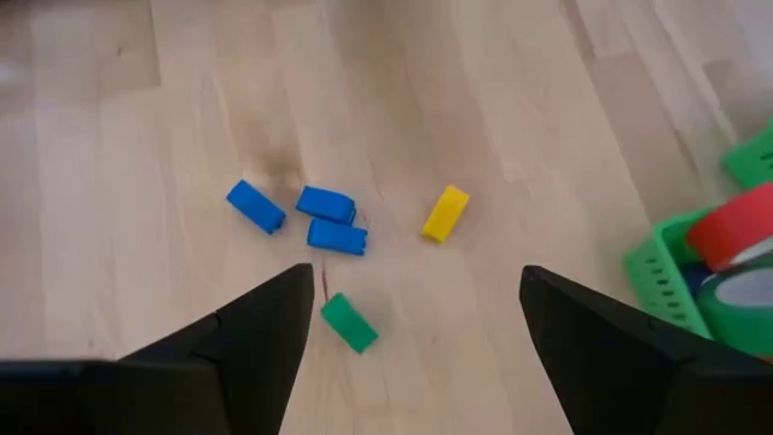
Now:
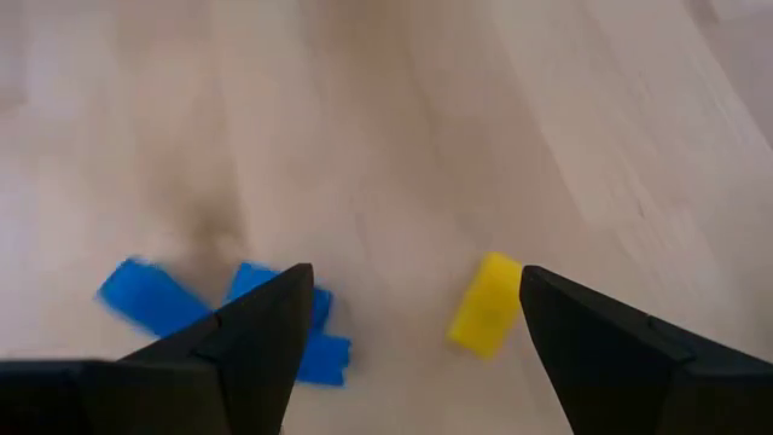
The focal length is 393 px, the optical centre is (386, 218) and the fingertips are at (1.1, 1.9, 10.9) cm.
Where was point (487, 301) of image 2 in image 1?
[445, 212]
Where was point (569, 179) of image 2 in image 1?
[498, 149]
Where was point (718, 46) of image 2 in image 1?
[593, 73]
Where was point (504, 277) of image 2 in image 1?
[455, 199]
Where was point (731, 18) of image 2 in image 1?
[603, 56]
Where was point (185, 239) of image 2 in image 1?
[266, 174]
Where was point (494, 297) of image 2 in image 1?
[449, 210]
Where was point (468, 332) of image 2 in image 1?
[433, 228]
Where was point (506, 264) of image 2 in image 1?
[457, 192]
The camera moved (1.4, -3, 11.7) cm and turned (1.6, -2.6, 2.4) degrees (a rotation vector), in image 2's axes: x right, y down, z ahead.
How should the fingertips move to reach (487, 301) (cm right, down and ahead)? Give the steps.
Match in image 1: (445, 212)
Lens distortion: small
With the camera's turn undone = (445, 212) rotated by (-1.6, 2.6, -2.4) degrees = (463, 220)
Shift in y = 220 - 301 = -81 px
Pixels from centre = 220 - 218 = 2 px
Depth = (focal length × move down - pixels from centre × move ahead) / shift = (393 × (-3) - 2 × 11.7) / (-81) = (-1179 - 23.4) / (-81) = -1202.4 / (-81) = 14.8 cm
Right of the camera = (x - centre x) × depth / focal length = (487 - 386) × 14.8 / 393 = 3.8 cm
Down from the camera = (y - centre y) × depth / focal length = (301 - 218) × 14.8 / 393 = 3.1 cm
From the fingertips = (right, down, depth) - fingertips = (3.8, 3.1, 14.8) - (1.1, 1.9, 10.9) = (2.7, 1.2, 3.9) cm
Would closing now pinch that exact spot? no
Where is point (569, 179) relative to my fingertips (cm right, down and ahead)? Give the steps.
Match in image 1: (498, 149)
Lens distortion: small
With the camera's turn undone = (498, 149) rotated by (-1.6, 2.6, -2.4) degrees = (514, 154)
Shift in x = 514 - 569 = -55 px
Pixels from centre = 514 - 386 = 128 px
Depth = (focal length × move right - pixels from centre × move ahead) / shift = (393 × 1.4 - 128 × 11.7) / (-55) = (550.2 - 1497.6) / (-55) = -947.4 / (-55) = 17.2 cm
Right of the camera = (x - centre x) × depth / focal length = (569 - 386) × 17.2 / 393 = 8.0 cm
Down from the camera = (y - centre y) × depth / focal length = (179 - 218) × 17.2 / 393 = -1.7 cm
From the fingertips = (right, down, depth) - fingertips = (8.0, -1.7, 17.2) - (1.1, 1.9, 10.9) = (6.9, -3.6, 6.3) cm
Would closing now pinch that exact spot? no
